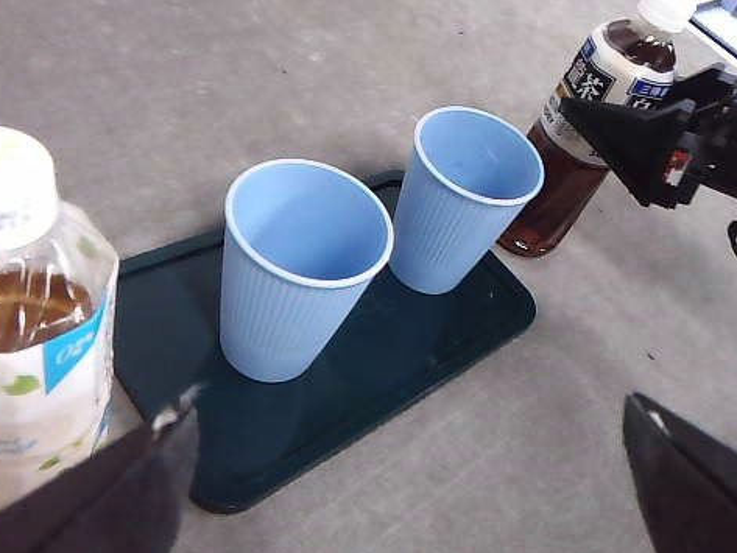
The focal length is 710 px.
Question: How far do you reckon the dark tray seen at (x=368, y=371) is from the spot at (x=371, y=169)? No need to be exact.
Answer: Measured point to point, the dark tray seen at (x=368, y=371) and the spot at (x=371, y=169) are 19 centimetres apart.

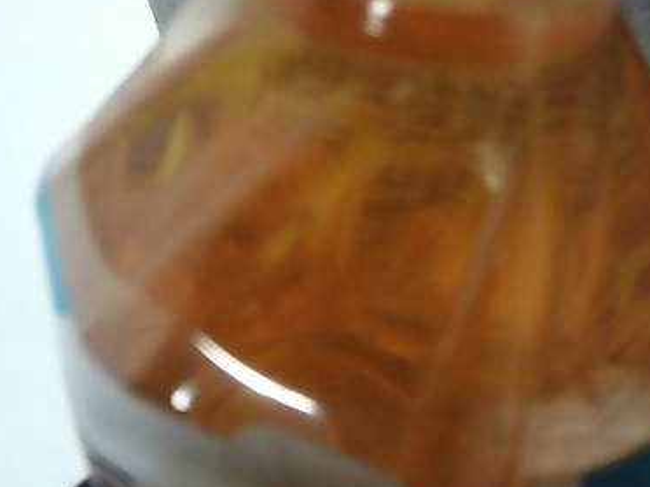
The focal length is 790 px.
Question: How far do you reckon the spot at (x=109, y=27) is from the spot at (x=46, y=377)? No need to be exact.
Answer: Measured point to point, the spot at (x=109, y=27) and the spot at (x=46, y=377) are 31 centimetres apart.

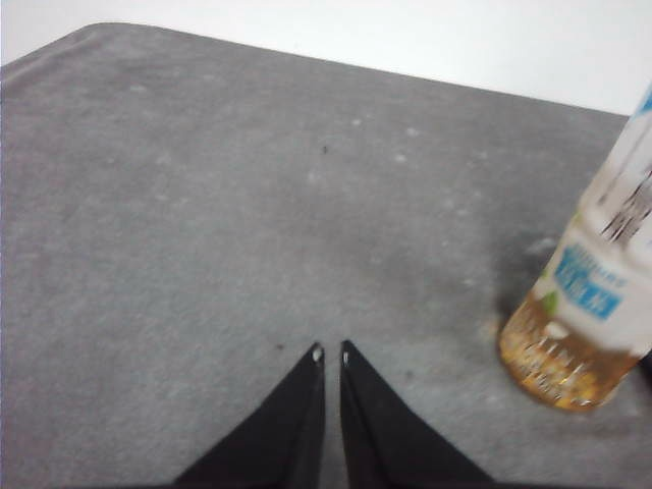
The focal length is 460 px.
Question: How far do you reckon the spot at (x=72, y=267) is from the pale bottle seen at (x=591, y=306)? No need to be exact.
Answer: Measured point to point, the spot at (x=72, y=267) and the pale bottle seen at (x=591, y=306) are 28 centimetres apart.

